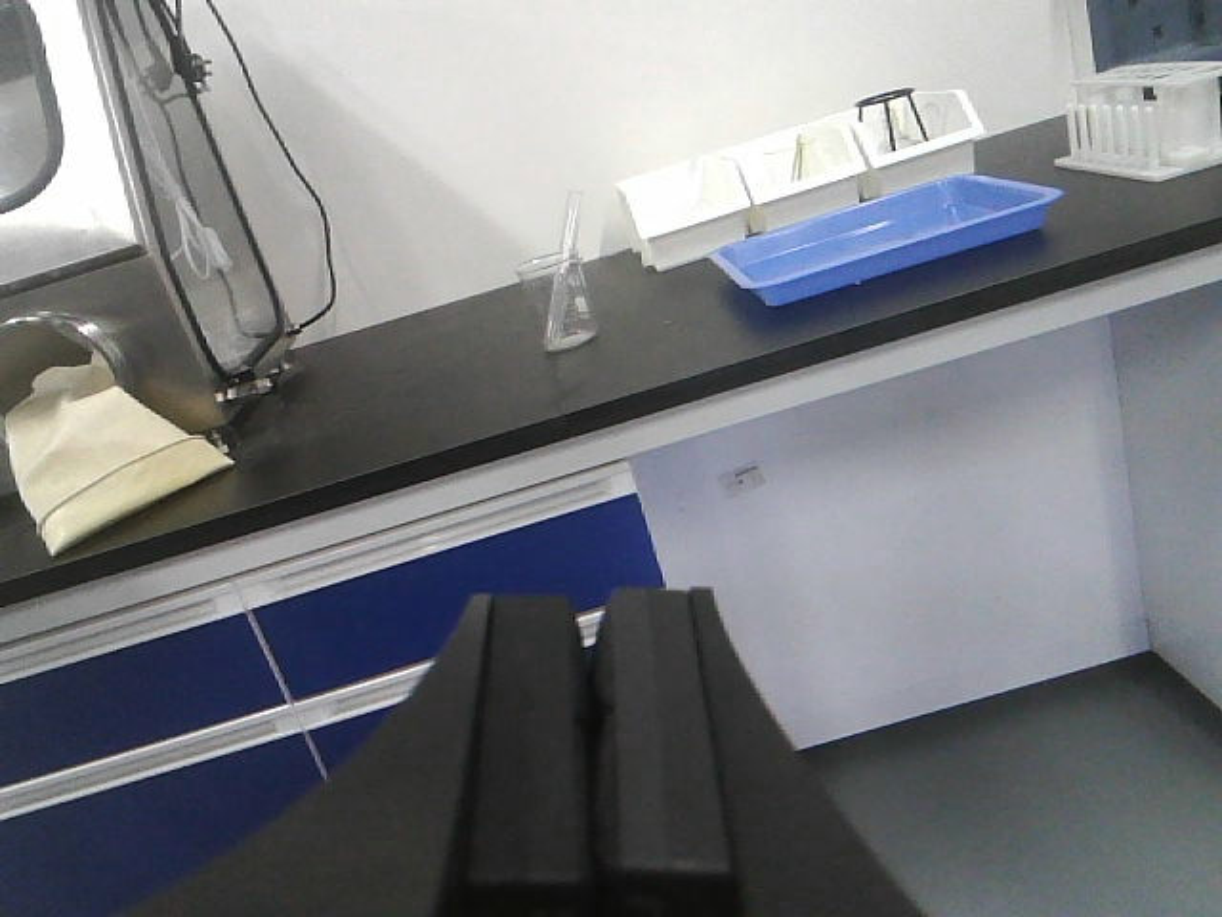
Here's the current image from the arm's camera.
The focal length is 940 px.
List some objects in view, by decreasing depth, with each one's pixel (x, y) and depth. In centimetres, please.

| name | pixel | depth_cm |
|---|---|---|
| white plastic rack | [680, 213] | 146.3 |
| white plastic bin | [682, 213] | 146.3 |
| white plastic bin | [902, 148] | 133.3 |
| white plastic bin | [791, 176] | 133.3 |
| metal framed glass panel | [214, 264] | 125.8 |
| blue plastic tray | [930, 220] | 113.9 |
| glass beaker | [554, 285] | 104.1 |
| white plastic bin | [1159, 121] | 99.8 |
| beige cloth bag | [84, 455] | 94.2 |

